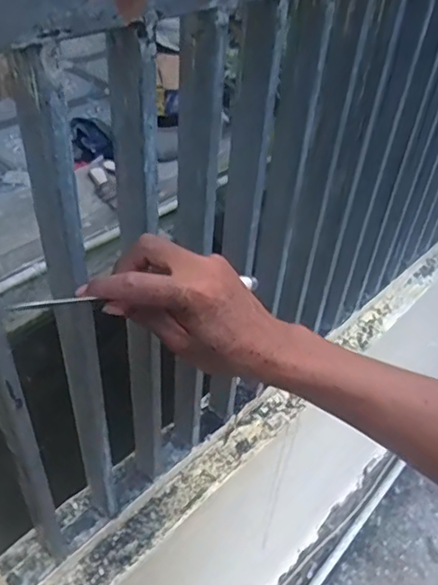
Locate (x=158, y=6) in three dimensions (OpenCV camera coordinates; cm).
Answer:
(-3.4, -16.7, 33.8)

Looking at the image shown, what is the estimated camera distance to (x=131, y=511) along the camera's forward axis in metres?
0.67

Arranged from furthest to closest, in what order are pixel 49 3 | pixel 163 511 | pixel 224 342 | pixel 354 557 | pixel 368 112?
pixel 354 557 > pixel 163 511 > pixel 368 112 > pixel 224 342 > pixel 49 3

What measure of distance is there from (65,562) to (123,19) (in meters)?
0.56

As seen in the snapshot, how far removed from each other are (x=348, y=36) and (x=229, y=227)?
0.689 feet

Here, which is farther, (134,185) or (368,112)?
(368,112)

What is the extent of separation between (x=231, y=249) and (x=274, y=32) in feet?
0.70

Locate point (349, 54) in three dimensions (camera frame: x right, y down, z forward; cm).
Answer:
(12.6, -22.6, 53.7)

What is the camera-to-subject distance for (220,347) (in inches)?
15.36

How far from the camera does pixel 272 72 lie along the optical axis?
450mm

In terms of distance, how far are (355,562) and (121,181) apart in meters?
1.84

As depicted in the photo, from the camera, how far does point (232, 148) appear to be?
52.0 cm

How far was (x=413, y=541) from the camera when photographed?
6.324 feet

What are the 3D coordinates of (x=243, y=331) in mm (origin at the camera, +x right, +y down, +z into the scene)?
(18, 28, 394)

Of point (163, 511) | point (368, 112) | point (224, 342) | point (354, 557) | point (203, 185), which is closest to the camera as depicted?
point (224, 342)

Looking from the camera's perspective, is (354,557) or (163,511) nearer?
(163,511)

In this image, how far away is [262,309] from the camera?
42.3 cm

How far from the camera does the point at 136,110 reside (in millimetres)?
375

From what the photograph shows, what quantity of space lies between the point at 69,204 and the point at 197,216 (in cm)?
14.7

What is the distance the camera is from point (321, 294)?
0.78 meters

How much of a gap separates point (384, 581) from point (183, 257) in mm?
1870

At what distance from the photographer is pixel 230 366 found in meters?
0.40

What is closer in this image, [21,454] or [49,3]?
[49,3]
